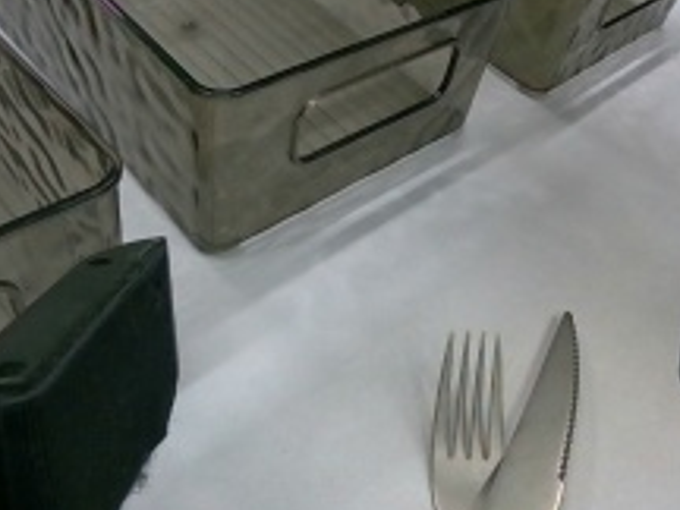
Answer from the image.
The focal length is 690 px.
If I'm looking through this camera, how far away is the spot at (357, 407)?
A. 493 millimeters
B. 1072 millimeters
C. 227 millimeters
C. 227 millimeters
What's the z-distance of the spot at (461, 193) from the camera?
A. 438 millimeters
B. 204 millimeters
C. 299 millimeters
C. 299 millimeters
Straight-line distance, the spot at (461, 193) to the spot at (354, 401)?
A. 50 millimeters
B. 114 millimeters
C. 75 millimeters
B. 114 millimeters
Give me the depth of the spot at (306, 250).
A. 133 millimeters
B. 266 millimeters
B. 266 millimeters
how far apart the spot at (291, 341) and the spot at (357, 407)
A. 247 millimeters
B. 64 millimeters
C. 126 millimeters
D. 33 millimeters
D. 33 millimeters
What's the z-distance of the spot at (36, 413) from the camera?
A. 64 millimeters
B. 123 millimeters
A. 64 millimeters
Estimate the camera's range to the spot at (568, 14).
A. 316 millimeters
B. 1317 millimeters
C. 645 millimeters
A. 316 millimeters
